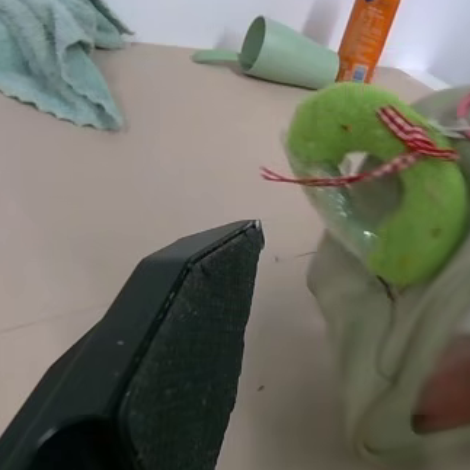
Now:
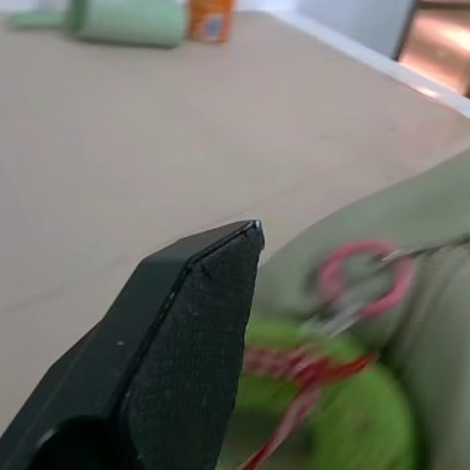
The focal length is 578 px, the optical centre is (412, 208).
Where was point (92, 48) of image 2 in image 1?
[257, 84]
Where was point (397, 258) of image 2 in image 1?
moved
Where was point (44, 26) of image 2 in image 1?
[220, 63]
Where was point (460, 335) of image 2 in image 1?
moved
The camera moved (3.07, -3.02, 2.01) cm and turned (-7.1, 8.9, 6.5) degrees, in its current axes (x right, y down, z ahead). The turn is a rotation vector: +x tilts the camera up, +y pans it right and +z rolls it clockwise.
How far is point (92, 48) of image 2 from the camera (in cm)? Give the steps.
Same point in image 1: (257, 84)
Lens distortion: too large to triangulate
Depth by eye ≈ 56.8 cm
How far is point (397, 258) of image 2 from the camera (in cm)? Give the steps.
Same point in image 1: it moved, so can't triangulate
Depth by eye ≈ 16.8 cm
